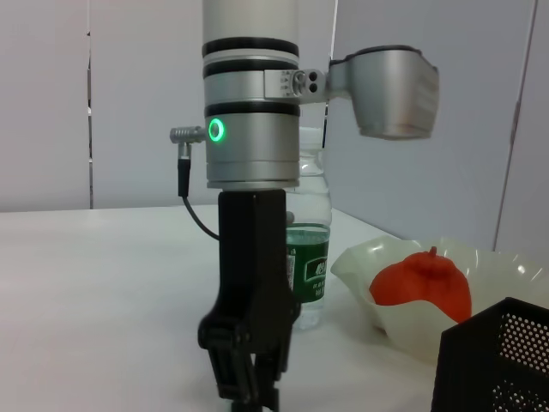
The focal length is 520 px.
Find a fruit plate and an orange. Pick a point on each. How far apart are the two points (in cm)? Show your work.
Fruit plate: at (480, 257), depth ~ 54.8 cm
Orange: at (425, 282), depth ~ 45.4 cm
Offset across the image ~ 8.5 cm
Depth offset = 54.8 - 45.4 = 9.4 cm
Total distance = sqrt(offset across the image**2 + depth offset**2) = sqrt(8.5**2 + 9.4**2) = 12.7 cm
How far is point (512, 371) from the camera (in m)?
0.212
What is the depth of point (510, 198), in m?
0.608
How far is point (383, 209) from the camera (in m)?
0.816
